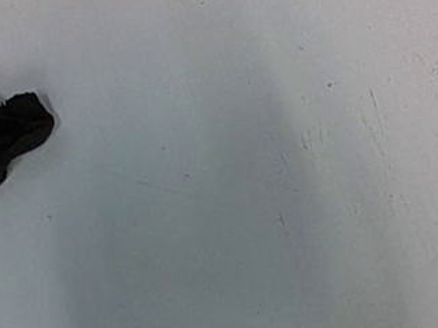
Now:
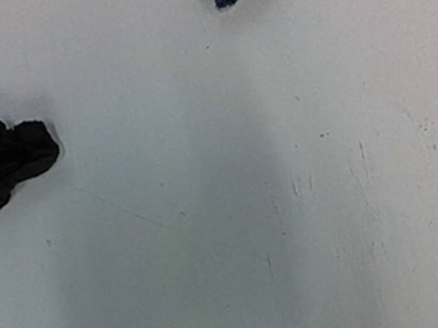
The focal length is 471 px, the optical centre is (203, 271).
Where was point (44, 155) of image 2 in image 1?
[38, 127]
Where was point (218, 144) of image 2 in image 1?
[220, 101]
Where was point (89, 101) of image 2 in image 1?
[82, 68]
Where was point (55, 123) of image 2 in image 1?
[48, 94]
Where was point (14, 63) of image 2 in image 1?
[3, 38]
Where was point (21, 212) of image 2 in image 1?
[19, 188]
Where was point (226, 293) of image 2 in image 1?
[238, 256]
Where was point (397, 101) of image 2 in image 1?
[407, 46]
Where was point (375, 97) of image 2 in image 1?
[383, 43]
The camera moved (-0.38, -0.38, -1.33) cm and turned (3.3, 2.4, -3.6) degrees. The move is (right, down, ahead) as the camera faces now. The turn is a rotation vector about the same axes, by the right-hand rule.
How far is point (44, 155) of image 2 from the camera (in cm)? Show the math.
Match in image 1: (38, 127)
Lens distortion: too large to triangulate
Estimated depth ~ 22.4 cm
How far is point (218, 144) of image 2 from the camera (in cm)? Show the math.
Match in image 1: (220, 101)
Lens distortion: too large to triangulate
Estimated depth ~ 23.0 cm
